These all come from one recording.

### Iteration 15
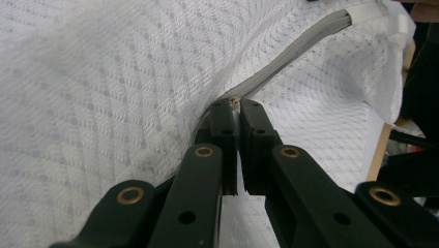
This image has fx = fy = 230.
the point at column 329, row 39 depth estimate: 5.5 inches.

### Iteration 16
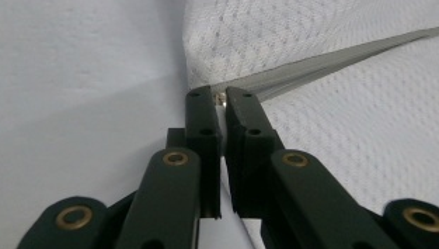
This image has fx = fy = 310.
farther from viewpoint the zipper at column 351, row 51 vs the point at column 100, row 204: The zipper at column 351, row 51.
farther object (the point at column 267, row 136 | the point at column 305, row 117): The point at column 305, row 117.
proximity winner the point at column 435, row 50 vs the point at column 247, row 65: The point at column 247, row 65.
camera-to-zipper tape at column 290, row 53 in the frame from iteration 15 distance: 5.7 inches.
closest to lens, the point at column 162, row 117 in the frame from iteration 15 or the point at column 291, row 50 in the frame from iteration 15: The point at column 162, row 117 in the frame from iteration 15.
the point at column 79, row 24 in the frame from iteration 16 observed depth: 4.5 inches.
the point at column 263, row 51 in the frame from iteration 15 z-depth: 5.8 inches.
